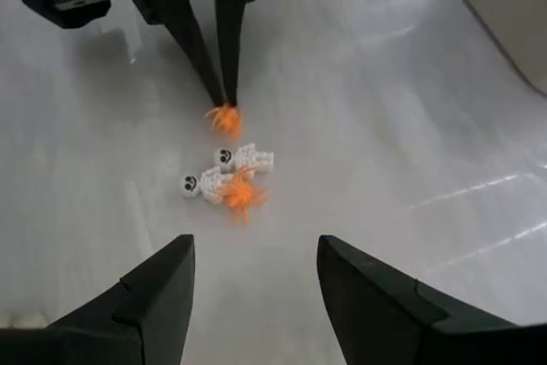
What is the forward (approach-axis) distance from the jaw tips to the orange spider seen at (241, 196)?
About 3.7 inches.
